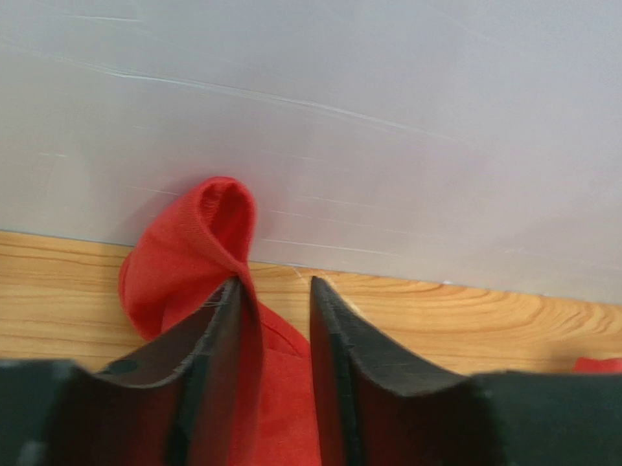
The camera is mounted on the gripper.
depth reading for the spot at (279,207) = 6.7in
depth reading for the spot at (310,67) = 4.3in
depth reading for the spot at (59,31) = 3.7in
depth reading for the spot at (472,178) = 6.5in
depth reading for the spot at (198,123) = 4.9in
depth reading for the spot at (484,148) = 5.8in
the spot at (241,139) depth estimate = 5.2in
line length the spot at (241,139) to the spot at (198,123) = 0.6in
